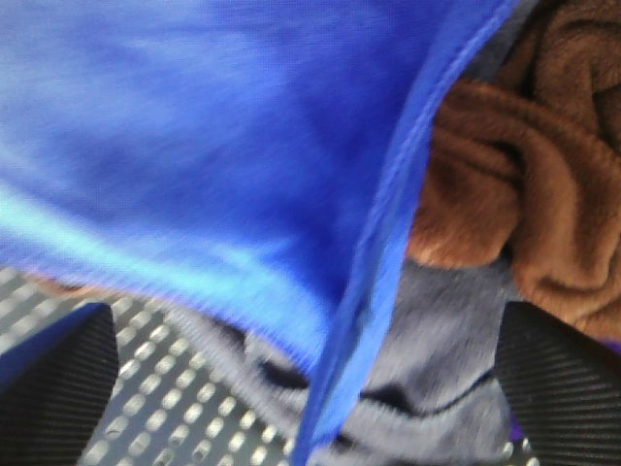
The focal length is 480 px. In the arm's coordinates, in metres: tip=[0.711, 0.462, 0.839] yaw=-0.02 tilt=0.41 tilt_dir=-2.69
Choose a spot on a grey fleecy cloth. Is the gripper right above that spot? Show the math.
Grey fleecy cloth: pixel (427, 329)
Going straight down, the gripper lands at: (353, 250)
Gap right in the picture ≈ 0.028 m
Gap up in the picture ≈ -0.026 m
Picture right, in the arm's axes = (cos(yaw), sin(yaw)) = (cos(-0.02), sin(-0.02)) = (1.000, -0.020)
Picture up, in the arm's axes = (-sin(yaw), cos(yaw)) = (0.020, 1.000)
Move = gap right * picture right + gap up * picture up = 0.028 * (1.000, -0.020) + (-0.026) * (0.020, 1.000) = (0.027, -0.027) m
Target = tip + move = (0.711, 0.462) + (0.027, -0.027) = (0.738, 0.435) m
Distance to move = sqrt(0.027^2 + (-0.027)^2) = 0.038 m
Lined up (within 0.02 m)? 0.038 >= 0.02, so no
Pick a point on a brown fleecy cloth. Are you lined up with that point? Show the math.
Brown fleecy cloth: pixel (524, 194)
Going straight down, the gripper lands at: (353, 250)
Gap right in the picture ≈ 0.047 m
Gap up in the picture ≈ 0.021 m
Picture right, in the arm's axes = (cos(yaw), sin(yaw)) = (cos(-0.02), sin(-0.02)) = (1.000, -0.020)
Picture up, in the arm's axes = (-sin(yaw), cos(yaw)) = (0.020, 1.000)
Move = gap right * picture right + gap up * picture up = 0.047 * (1.000, -0.020) + 0.021 * (0.020, 1.000) = (0.047, 0.020) m
Target = tip + move = (0.711, 0.462) + (0.047, 0.020) = (0.758, 0.482) m
Distance to move = sqrt(0.047^2 + 0.020^2) = 0.051 m
Lined up (within 0.02 m)? 0.051 >= 0.02, so no
